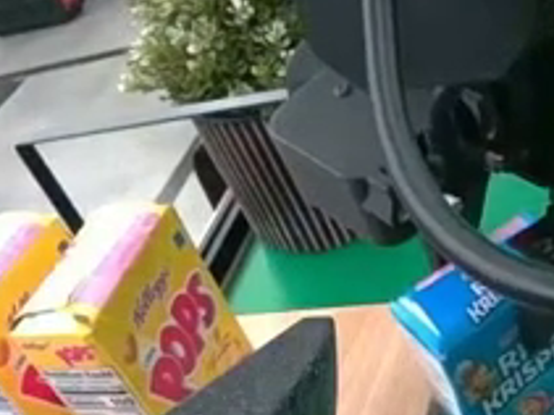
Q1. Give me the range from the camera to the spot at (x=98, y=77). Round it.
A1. around 342 centimeters

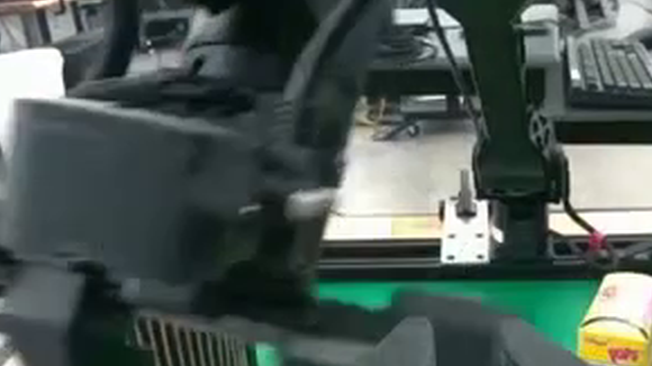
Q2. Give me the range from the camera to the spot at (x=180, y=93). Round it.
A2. around 21 centimeters

